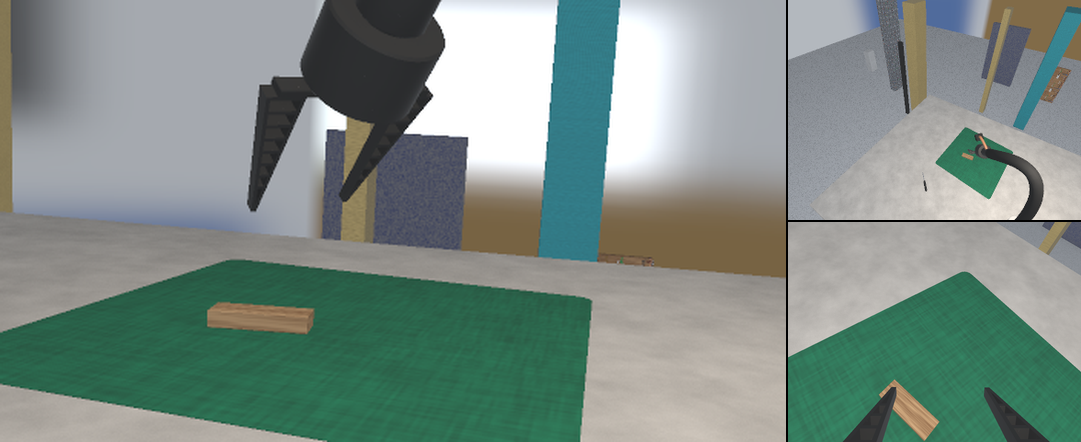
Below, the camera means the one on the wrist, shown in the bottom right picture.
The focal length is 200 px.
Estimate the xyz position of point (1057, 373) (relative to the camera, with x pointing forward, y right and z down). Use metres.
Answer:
(0.283, 0.176, 0.059)

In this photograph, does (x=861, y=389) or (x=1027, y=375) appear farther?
(x=1027, y=375)

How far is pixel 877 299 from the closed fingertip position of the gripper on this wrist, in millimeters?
208

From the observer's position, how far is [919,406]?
8.95 inches

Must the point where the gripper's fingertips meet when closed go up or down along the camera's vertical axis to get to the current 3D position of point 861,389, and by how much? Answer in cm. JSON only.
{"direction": "down", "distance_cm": 2.2}

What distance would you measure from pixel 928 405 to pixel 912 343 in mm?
87

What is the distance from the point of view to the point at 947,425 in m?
0.23

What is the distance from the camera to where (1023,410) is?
25.0cm

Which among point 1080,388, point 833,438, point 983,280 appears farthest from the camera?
point 983,280

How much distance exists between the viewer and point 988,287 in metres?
0.36

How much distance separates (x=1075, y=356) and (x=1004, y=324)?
0.11 metres

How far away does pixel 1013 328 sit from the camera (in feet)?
1.04

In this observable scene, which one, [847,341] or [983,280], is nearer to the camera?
[847,341]

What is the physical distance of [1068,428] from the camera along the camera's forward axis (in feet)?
0.80

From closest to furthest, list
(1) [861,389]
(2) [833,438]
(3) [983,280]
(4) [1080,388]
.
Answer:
(2) [833,438]
(1) [861,389]
(4) [1080,388]
(3) [983,280]

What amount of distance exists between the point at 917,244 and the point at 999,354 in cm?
27.2

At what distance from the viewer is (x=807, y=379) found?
242 mm

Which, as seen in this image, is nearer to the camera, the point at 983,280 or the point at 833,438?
the point at 833,438

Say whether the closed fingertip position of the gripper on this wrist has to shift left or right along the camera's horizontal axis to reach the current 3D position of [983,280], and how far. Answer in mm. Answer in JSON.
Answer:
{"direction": "right", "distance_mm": 87}

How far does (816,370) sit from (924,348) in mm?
140

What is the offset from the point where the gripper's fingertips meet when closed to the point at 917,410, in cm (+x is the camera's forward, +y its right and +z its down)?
(6.3, -2.5, 4.0)

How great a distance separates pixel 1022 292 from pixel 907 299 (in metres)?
0.21

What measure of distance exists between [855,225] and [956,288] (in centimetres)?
26.0

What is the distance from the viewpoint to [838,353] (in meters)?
0.26

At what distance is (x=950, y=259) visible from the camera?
1.274 ft

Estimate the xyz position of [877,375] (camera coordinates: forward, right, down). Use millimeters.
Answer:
(254, -73, 56)

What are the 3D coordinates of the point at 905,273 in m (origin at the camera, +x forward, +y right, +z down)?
(0.356, -0.051, -0.105)
